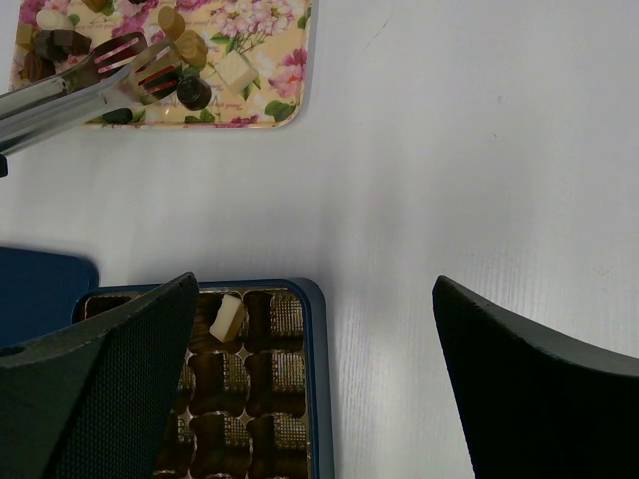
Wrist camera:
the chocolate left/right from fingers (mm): left: 71
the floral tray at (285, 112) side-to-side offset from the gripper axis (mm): left: 28
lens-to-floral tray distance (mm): 326
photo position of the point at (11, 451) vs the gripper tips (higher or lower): lower
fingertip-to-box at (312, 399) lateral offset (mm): left: 3
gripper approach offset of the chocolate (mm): 229
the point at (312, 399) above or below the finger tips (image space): below
